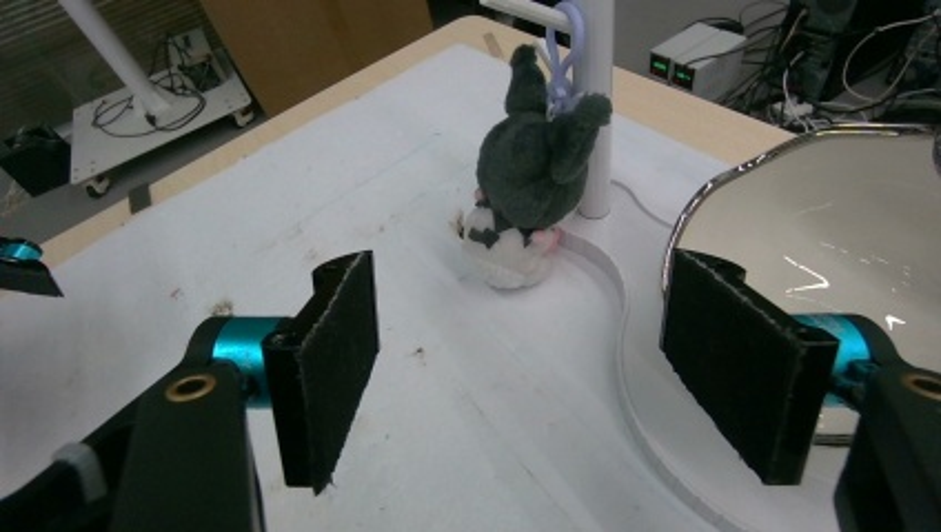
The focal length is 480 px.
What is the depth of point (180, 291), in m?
0.363
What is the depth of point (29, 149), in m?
1.683
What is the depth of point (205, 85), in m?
1.881
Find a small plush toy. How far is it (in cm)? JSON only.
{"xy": [538, 147], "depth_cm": 23.6}
